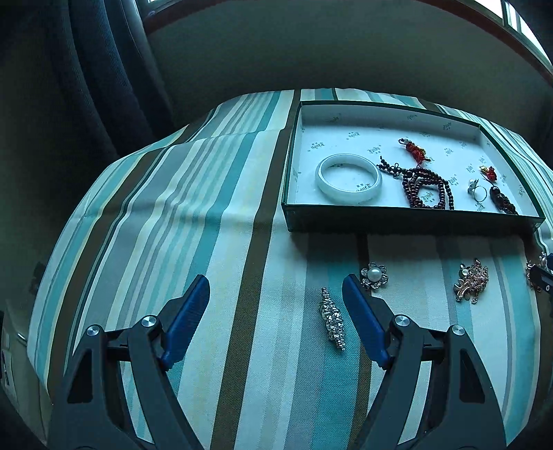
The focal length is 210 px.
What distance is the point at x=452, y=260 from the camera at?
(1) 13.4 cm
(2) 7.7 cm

(1)

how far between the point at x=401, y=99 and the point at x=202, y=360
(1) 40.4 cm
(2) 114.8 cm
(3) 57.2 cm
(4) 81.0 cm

(3)

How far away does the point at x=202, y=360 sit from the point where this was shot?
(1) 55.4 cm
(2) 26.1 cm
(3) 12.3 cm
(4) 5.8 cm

(3)

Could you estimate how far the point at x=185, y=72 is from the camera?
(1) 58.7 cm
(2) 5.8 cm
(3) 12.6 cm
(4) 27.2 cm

(1)

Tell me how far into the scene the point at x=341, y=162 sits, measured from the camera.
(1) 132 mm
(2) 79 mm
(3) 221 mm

(3)

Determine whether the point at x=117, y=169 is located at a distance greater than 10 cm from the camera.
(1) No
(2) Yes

(2)

